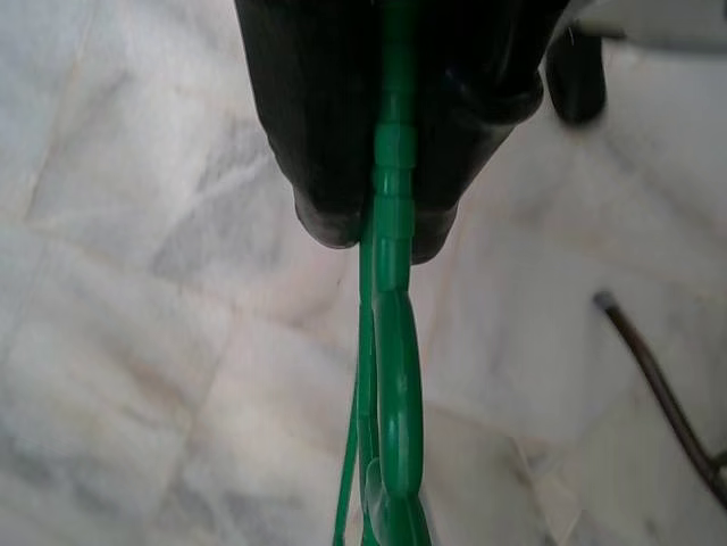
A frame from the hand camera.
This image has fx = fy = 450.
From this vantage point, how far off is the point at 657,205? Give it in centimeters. 63.1 centimeters.
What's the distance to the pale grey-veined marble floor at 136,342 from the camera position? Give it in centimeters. 62.5 centimeters.
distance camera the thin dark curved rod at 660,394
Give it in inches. 21.7 inches.
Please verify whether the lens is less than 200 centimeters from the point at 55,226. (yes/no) Yes.
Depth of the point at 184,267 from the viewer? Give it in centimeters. 61.7 centimeters.
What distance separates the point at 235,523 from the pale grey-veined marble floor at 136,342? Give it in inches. 11.7 inches.
